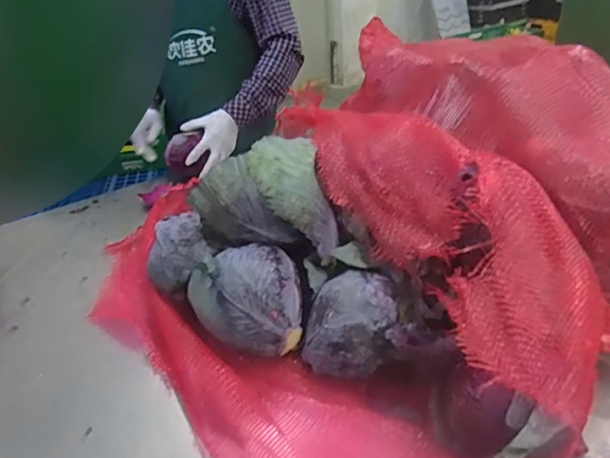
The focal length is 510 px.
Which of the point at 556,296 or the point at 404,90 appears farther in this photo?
the point at 404,90

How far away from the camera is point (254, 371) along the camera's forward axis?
27.18 inches

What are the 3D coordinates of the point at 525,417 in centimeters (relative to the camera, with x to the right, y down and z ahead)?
(21.0, 18.0, 51.3)

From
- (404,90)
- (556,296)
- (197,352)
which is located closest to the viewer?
(556,296)

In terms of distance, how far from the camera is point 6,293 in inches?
34.53

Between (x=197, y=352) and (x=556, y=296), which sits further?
(x=197, y=352)

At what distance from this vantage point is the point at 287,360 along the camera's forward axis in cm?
70.5

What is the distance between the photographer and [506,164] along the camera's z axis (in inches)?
25.30

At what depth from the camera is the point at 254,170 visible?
2.288ft

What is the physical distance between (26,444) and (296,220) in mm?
441

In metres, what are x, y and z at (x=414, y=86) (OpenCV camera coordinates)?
(0.191, -0.251, 0.892)

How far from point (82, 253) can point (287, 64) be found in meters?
0.67

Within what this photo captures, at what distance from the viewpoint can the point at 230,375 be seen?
2.056 ft

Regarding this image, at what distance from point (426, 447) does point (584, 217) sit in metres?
0.34

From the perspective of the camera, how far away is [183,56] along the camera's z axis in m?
1.25

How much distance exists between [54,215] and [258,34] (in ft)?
2.12

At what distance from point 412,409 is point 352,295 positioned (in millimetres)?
150

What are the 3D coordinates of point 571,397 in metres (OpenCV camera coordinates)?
(0.253, 0.160, 0.514)

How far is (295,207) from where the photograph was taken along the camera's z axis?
2.279ft

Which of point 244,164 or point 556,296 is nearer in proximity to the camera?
point 556,296

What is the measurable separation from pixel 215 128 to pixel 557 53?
725 millimetres

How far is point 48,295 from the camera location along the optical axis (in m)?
0.89

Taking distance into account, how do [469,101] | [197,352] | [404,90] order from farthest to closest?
[404,90]
[469,101]
[197,352]
